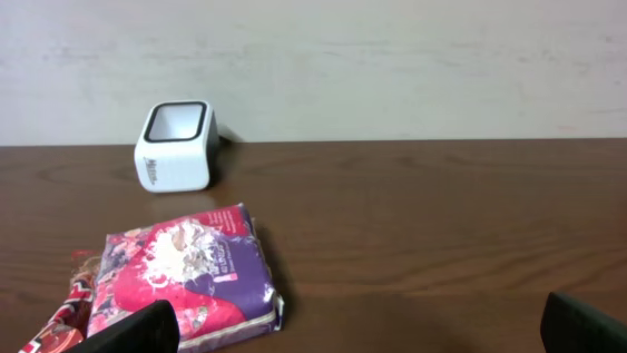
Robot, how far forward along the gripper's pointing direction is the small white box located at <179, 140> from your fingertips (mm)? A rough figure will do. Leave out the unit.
371

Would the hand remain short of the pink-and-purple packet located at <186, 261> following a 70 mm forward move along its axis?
yes

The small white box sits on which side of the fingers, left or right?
left

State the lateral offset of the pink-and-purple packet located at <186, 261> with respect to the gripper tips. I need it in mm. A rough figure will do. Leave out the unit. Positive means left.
125

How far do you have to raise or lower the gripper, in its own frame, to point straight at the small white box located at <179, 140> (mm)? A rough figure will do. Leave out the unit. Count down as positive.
51

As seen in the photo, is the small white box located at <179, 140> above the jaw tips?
yes

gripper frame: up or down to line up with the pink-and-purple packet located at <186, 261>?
down

